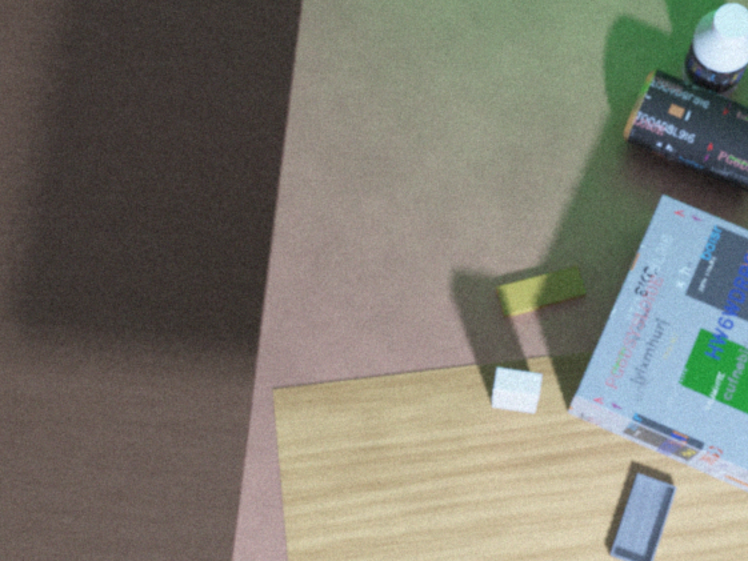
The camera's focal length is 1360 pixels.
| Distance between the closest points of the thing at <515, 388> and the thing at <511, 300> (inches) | 2.3 |
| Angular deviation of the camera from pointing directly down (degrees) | 15 |
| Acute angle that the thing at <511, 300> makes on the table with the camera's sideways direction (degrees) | 14 |
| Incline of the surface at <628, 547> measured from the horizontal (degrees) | 0 |
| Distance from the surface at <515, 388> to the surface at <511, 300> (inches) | 4.6 |
